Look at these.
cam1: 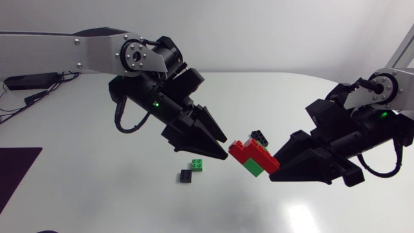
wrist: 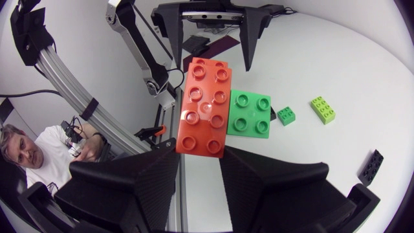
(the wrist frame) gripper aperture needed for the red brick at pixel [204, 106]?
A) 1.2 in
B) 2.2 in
A
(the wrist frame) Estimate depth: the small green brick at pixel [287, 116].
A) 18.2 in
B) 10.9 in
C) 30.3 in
B
